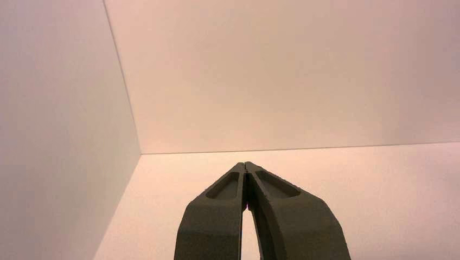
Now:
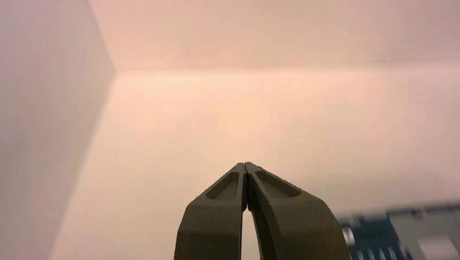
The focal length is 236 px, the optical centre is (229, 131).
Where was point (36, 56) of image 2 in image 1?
[88, 139]
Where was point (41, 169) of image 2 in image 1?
[72, 237]
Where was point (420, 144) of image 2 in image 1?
[429, 218]
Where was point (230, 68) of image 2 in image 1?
[241, 149]
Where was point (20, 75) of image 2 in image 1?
[76, 154]
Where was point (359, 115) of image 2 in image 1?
[363, 190]
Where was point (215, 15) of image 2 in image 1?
[228, 107]
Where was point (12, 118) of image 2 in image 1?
[63, 188]
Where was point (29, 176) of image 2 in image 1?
[62, 243]
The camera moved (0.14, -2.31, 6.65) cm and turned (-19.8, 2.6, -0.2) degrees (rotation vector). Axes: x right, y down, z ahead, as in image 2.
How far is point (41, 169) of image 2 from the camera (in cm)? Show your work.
Same point in image 1: (72, 237)
Lens distortion: small
With the camera's turn undone = (72, 237) rotated by (19.8, -2.6, 0.2) degrees = (70, 150)
Parallax in x = 70 - 41 = 29 px
Pixels from centre = 70 - 229 = -159 px
Depth = (focal length × move right - pixels from centre × move ahead) / parallax = (236 × 0.14 - (-159) × 6.65) / 29 = (33.04 - (-1057.35)) / 29 = 1090.39 / 29 = 37.6 cm
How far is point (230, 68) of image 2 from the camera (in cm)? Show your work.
Same point in image 1: (241, 149)
Lens distortion: small
With the camera's turn undone = (241, 149) rotated by (19.8, -2.6, 0.2) degrees = (230, 66)
Parallax in y = 66 - 68 = -2 px, too small to triangulate
Depth by eye ≈ 65.8 cm
